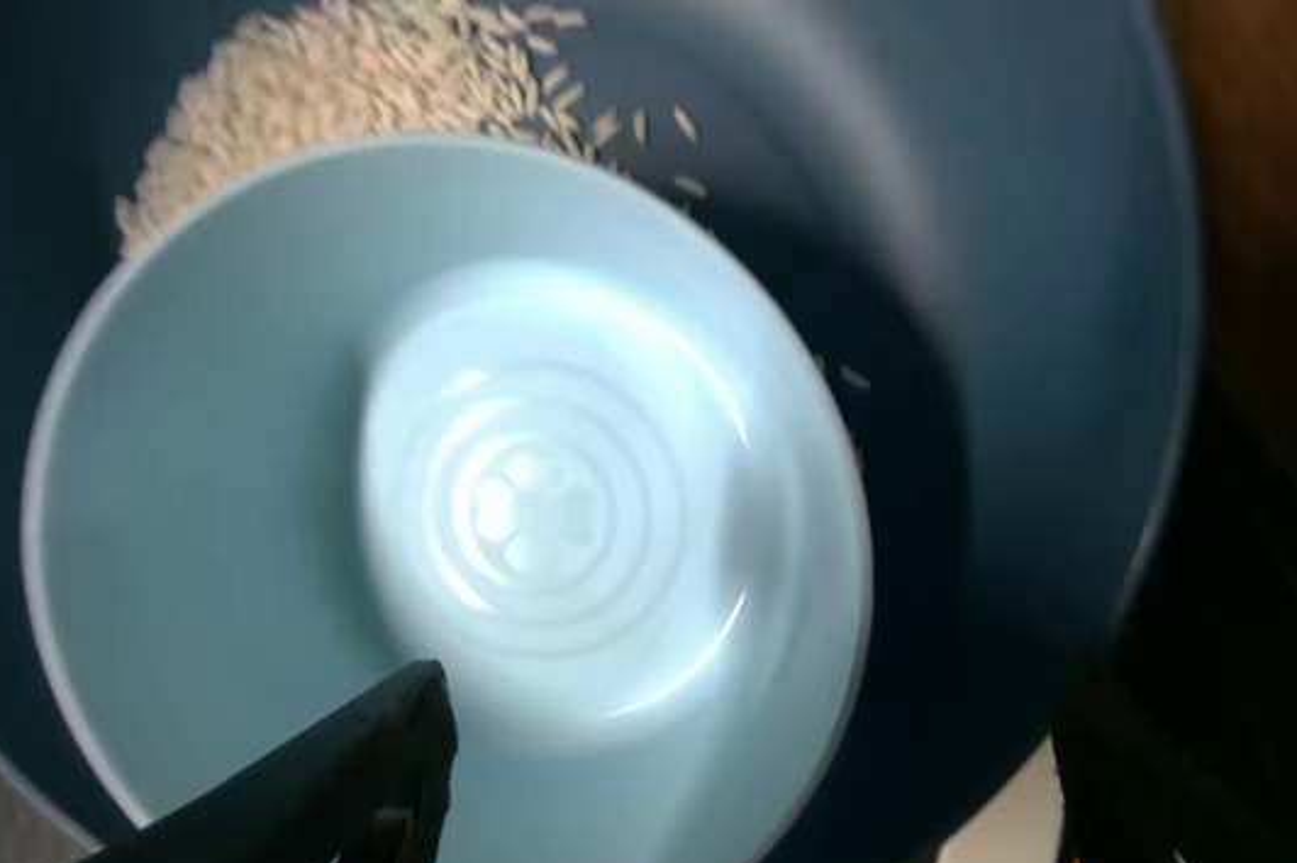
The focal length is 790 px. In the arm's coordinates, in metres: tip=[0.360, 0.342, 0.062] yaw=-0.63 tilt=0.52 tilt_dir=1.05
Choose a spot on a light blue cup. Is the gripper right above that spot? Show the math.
Light blue cup: pixel (442, 430)
Going straight down, the gripper lands at: (762, 655)
Offset right in the picture ≈ -0.060 m
Offset up in the picture ≈ 0.040 m
Picture right, in the arm's axes = (cos(yaw), sin(yaw)) = (cos(-0.63), sin(-0.63)) = (0.808, -0.589)
Picture up, in the arm's axes = (-sin(yaw), cos(yaw)) = (0.589, 0.808)
Move = offset right × picture right + offset up × picture up = -0.060 × (0.808, -0.589) + 0.040 × (0.589, 0.808) = (-0.025, 0.068) m
Goal = tip + move = (0.360, 0.342) + (-0.025, 0.068) = (0.335, 0.410) m
Length of the move = √((-0.025)² + 0.068²) = 0.072 m
Lined up (within 0.02 m)? 0.072 ≥ 0.02, so no
